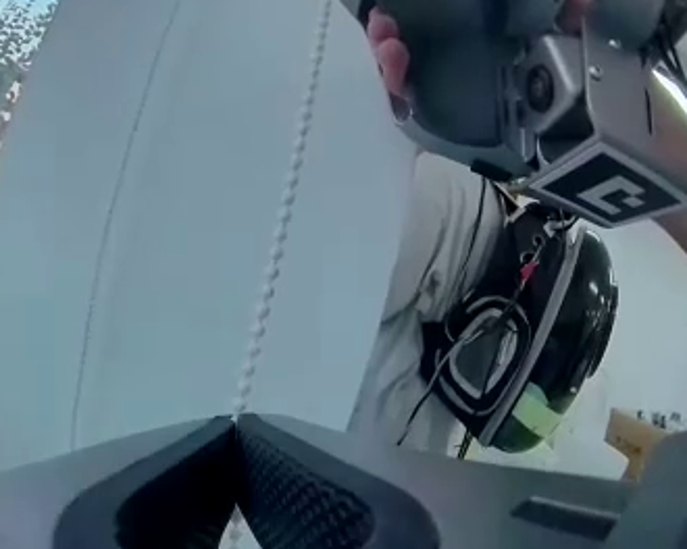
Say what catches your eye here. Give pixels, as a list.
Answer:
- bead chain [290, 188]

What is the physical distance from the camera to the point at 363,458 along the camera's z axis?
0.07m

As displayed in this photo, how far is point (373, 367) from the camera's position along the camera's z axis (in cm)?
57.2

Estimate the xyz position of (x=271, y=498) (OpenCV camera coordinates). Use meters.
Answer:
(-0.016, 0.066, 0.080)

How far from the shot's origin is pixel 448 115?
0.14 meters

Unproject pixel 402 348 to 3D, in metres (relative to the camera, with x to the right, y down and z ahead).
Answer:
(0.109, 0.131, 0.585)

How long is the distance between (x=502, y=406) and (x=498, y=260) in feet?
0.77

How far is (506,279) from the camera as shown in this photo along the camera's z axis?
0.54 meters

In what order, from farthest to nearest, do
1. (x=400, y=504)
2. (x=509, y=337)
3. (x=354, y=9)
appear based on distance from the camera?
(x=509, y=337), (x=354, y=9), (x=400, y=504)

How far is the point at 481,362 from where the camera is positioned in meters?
0.53

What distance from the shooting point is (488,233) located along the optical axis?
0.57m

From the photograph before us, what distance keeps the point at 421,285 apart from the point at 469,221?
13.9 cm

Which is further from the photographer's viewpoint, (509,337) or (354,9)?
(509,337)

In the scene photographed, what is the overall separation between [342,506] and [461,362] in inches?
21.02

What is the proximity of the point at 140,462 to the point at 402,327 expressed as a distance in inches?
21.64

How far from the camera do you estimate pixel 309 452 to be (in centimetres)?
7.7

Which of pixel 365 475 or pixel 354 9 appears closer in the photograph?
pixel 365 475

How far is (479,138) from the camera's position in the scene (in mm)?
139
